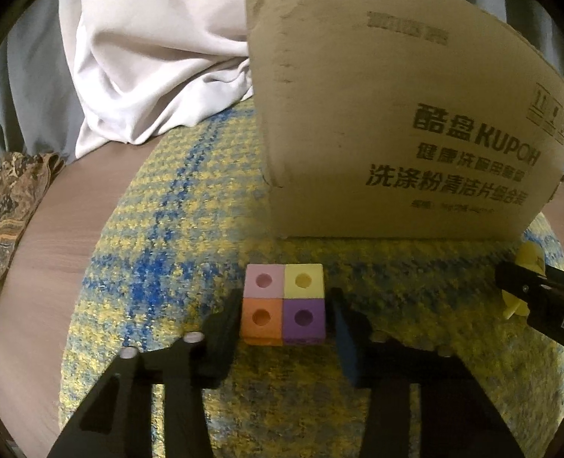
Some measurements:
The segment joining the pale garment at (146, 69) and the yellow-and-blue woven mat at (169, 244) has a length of 0.296 m.
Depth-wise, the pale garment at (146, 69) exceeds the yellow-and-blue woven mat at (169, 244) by 0.084 m.
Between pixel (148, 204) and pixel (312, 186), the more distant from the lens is pixel (148, 204).
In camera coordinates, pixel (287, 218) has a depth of 0.134 m.
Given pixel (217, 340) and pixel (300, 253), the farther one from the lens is pixel (300, 253).
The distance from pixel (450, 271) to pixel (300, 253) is 0.107 m.
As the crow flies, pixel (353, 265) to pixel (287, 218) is 0.050 m.
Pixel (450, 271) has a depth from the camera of 0.125 m.
